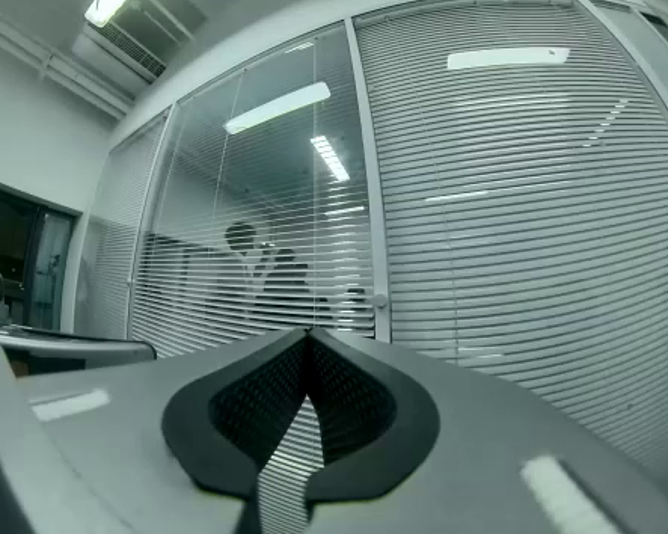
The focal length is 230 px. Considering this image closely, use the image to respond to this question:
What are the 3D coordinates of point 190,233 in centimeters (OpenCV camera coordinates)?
(-58.0, -12.2, 81.5)

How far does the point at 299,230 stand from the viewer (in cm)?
66.8

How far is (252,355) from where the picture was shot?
0.296ft

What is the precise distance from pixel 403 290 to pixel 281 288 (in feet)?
1.11

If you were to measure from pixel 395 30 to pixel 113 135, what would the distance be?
106.05 inches

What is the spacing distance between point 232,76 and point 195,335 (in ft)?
4.36

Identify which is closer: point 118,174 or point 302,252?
point 302,252

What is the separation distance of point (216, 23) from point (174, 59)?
563mm

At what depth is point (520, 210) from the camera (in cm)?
48.6

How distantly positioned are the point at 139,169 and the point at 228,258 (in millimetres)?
1101

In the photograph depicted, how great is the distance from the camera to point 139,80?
1365 millimetres

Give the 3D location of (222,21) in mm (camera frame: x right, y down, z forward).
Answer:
(-992, -2190, 1190)

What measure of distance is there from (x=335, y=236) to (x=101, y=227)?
1.74m

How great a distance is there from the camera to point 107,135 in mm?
1524

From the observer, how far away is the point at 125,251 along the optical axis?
3.175 ft

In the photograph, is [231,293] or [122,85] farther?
[122,85]

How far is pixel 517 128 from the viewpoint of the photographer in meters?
0.50

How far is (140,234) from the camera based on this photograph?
93.3cm

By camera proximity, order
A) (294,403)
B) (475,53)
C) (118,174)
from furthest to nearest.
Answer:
(118,174)
(475,53)
(294,403)

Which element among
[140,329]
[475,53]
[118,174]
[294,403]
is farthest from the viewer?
[118,174]

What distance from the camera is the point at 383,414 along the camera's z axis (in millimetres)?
67

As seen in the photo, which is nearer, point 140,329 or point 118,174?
point 140,329

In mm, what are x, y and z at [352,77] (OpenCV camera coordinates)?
(83, -703, 678)
